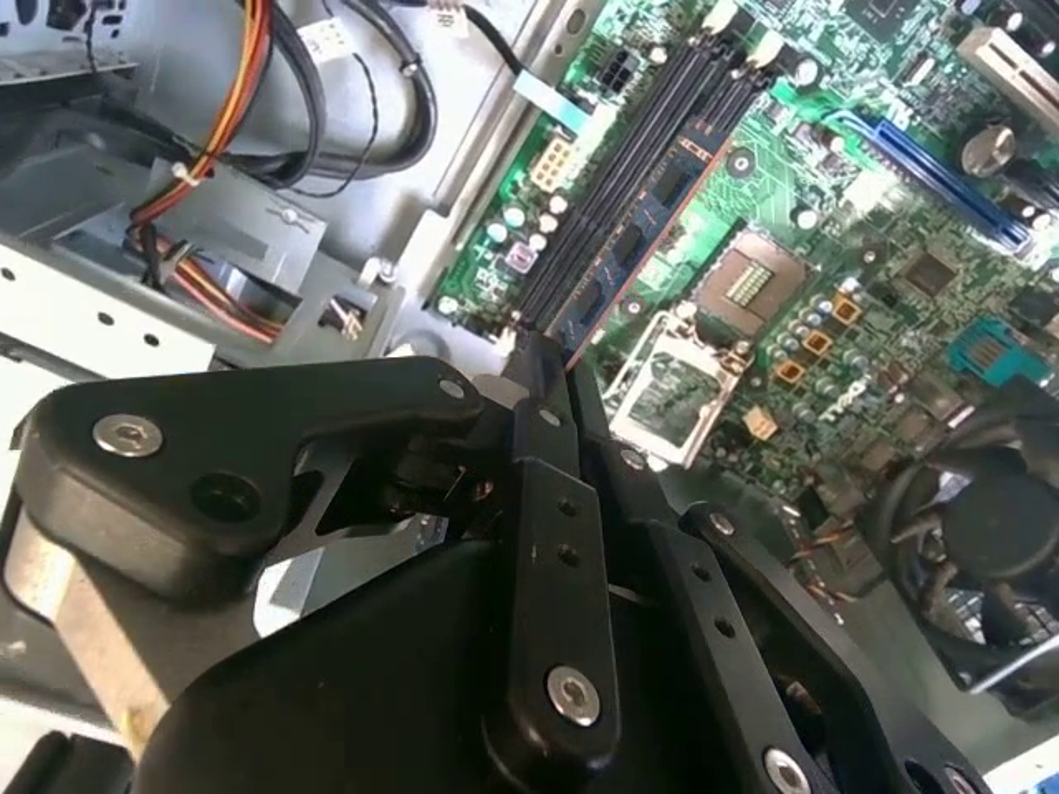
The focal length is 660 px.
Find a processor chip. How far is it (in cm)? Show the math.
Pixel: (755, 277)
Edge pixels: (723, 321), (778, 247)
Size in pixels = sqrt((778 - 723)**2 + (321 - 247)**2) = 92 px
Real size ~ 4.0 cm
Depth = focal length * real size / size in pixels = 660 * 4.0 / 92 = 28.7 cm
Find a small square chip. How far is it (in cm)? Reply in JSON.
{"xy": [929, 273], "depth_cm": 29.2}
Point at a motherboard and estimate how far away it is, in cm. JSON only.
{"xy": [785, 232], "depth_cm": 28.4}
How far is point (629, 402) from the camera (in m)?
0.303
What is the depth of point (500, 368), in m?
0.327
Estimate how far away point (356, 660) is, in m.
0.064
